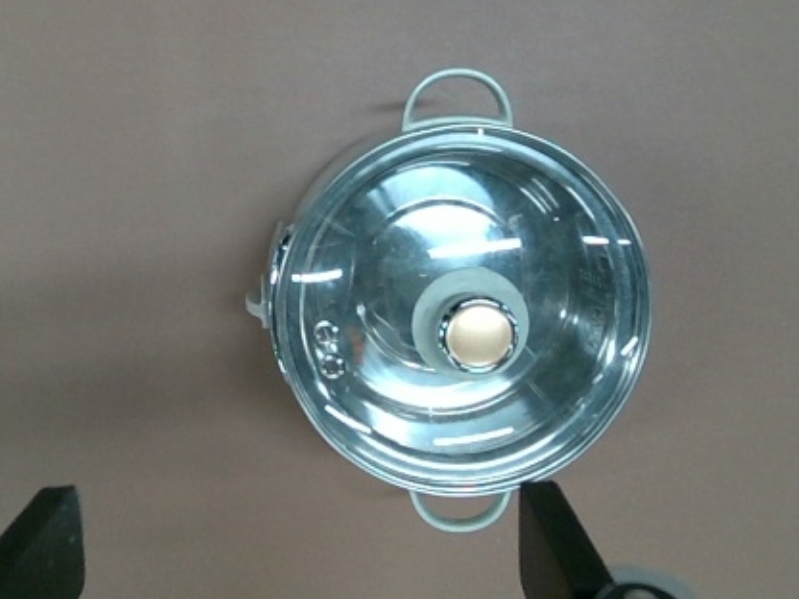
gripper advance to level with the pot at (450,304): 26.0 cm
left/right shift for the pot: 7.0 cm right
